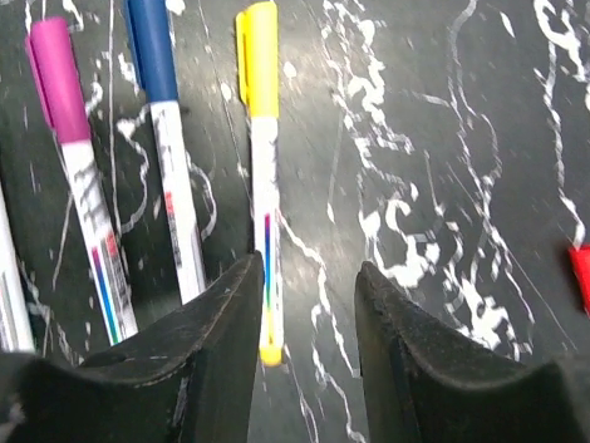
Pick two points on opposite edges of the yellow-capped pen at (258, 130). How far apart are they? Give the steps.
Real span ≈ 14.2 cm
Opposite edges: (256, 4), (264, 364)
Apparent span = √((264 - 256)² + (364 - 4)²) = 360 px
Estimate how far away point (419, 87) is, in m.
0.212
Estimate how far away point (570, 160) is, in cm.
23.9
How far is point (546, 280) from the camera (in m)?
0.246
